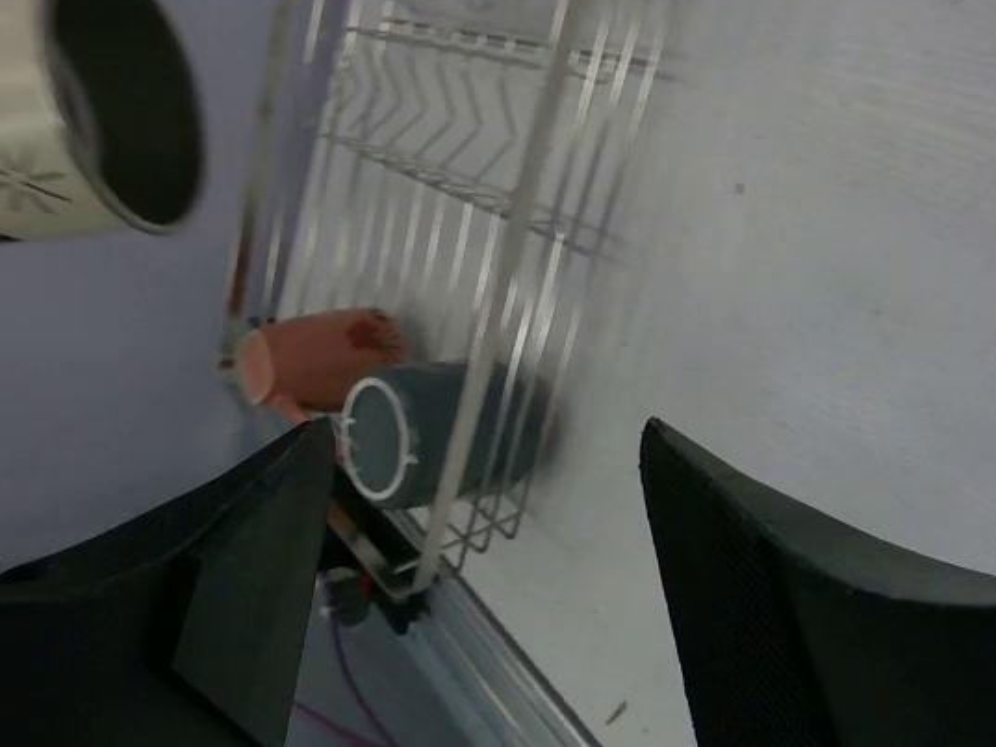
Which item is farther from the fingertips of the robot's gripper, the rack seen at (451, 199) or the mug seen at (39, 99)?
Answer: The rack.
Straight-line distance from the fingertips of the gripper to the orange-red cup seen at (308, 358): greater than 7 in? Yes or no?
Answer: Yes.
